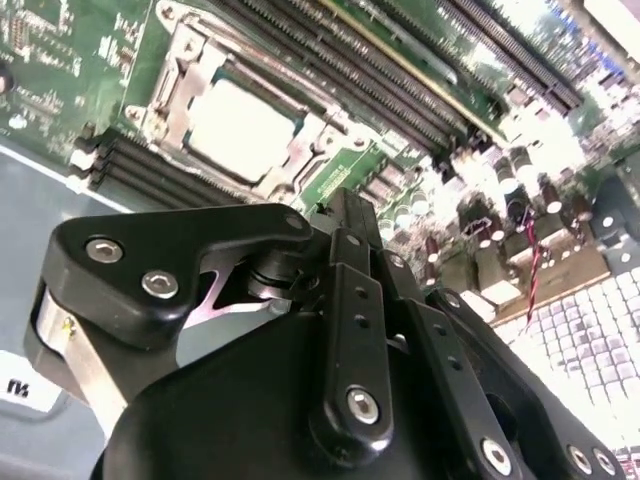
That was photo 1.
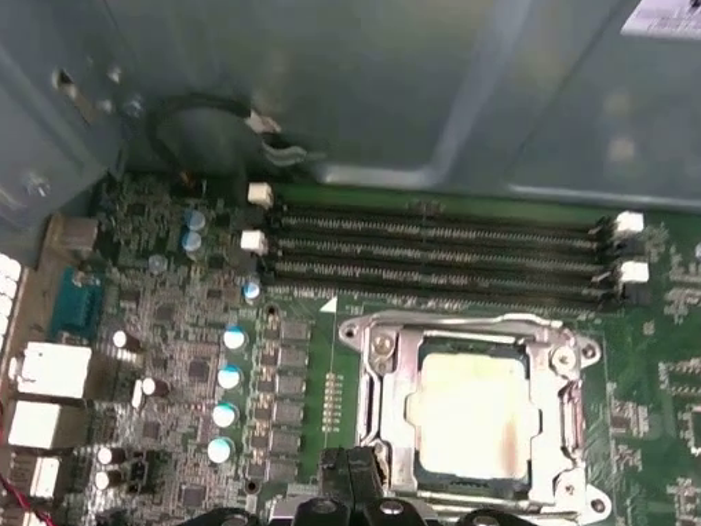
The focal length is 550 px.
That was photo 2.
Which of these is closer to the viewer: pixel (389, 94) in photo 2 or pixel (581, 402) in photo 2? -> pixel (389, 94) in photo 2
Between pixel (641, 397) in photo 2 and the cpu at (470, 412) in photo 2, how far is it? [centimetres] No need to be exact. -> 7
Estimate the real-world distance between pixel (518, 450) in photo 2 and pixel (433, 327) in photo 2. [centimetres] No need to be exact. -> 5
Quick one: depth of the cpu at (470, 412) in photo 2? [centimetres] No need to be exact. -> 20
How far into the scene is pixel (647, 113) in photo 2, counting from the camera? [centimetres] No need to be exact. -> 18
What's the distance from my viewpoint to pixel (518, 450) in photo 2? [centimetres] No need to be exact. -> 20
